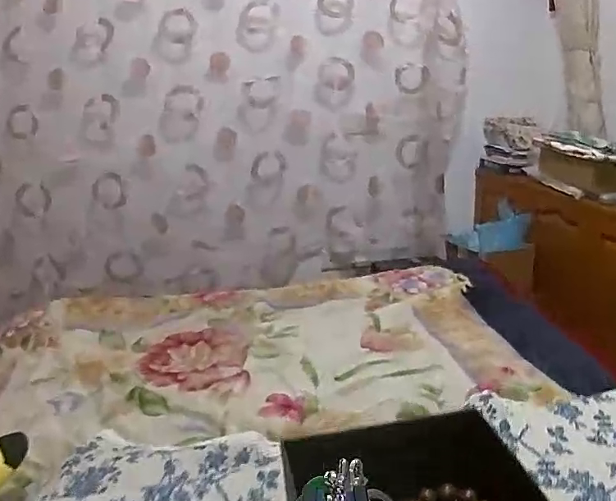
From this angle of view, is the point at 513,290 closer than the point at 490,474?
No

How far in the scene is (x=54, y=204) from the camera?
186.7cm

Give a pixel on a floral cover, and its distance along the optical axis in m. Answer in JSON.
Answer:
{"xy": [239, 358], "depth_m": 1.071}

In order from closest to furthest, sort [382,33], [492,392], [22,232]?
[492,392] < [22,232] < [382,33]

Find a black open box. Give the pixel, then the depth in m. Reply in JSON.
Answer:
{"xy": [509, 474], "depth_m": 0.249}

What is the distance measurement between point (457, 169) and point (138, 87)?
1.428 metres

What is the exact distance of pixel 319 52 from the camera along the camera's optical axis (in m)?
1.985

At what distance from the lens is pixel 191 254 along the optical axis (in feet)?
6.781

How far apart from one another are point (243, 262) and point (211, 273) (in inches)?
5.63

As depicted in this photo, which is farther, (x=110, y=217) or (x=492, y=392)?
(x=110, y=217)

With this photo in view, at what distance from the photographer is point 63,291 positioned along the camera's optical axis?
6.408ft

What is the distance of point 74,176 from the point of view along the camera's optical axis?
73.44 inches

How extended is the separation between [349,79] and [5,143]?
1.406m

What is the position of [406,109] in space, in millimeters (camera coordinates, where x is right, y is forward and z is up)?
(409, 2104, 622)

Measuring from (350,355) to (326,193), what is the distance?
117.1cm

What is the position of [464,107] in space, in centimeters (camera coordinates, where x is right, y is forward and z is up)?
(69.7, 219.6, 68.8)

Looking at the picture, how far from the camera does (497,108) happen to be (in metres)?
2.229

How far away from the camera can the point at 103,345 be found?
1.148m

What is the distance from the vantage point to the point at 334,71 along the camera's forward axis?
201.8 centimetres
